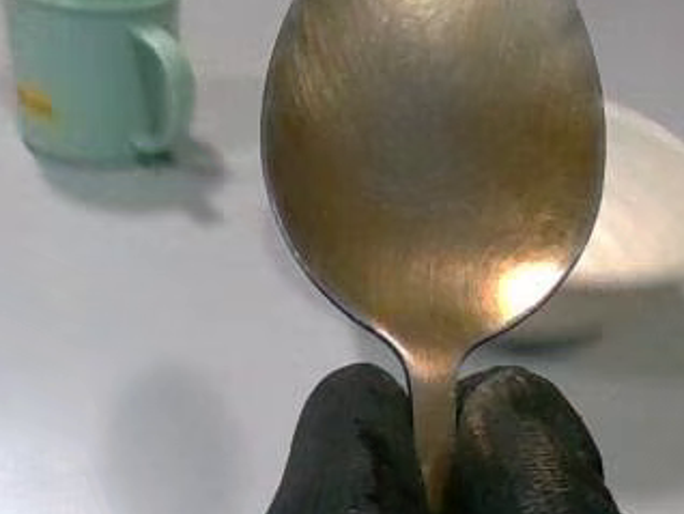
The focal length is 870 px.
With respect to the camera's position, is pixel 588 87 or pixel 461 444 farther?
pixel 588 87

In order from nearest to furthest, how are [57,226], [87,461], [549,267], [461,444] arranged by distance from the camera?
[461,444]
[549,267]
[87,461]
[57,226]

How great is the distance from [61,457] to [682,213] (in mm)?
244

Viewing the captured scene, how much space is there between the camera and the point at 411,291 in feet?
0.38

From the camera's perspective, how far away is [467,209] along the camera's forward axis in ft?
0.38

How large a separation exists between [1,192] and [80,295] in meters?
0.09

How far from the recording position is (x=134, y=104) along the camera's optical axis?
0.41m

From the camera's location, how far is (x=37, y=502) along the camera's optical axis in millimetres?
257

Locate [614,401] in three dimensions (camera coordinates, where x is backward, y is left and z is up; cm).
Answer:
(-32.6, -10.4, -5.5)

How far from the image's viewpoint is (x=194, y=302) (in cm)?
34.6

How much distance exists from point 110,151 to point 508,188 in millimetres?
328

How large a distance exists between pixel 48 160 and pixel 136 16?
0.09 metres

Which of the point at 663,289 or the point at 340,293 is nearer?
the point at 340,293

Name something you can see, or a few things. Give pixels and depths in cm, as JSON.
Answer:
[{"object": "metal spoon", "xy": [433, 91], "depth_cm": 11.7}]

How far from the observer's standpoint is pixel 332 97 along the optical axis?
0.386ft

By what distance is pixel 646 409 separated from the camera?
1.067 feet

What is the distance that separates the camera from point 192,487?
268 millimetres

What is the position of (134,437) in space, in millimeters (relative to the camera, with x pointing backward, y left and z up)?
(-282, 68, -59)
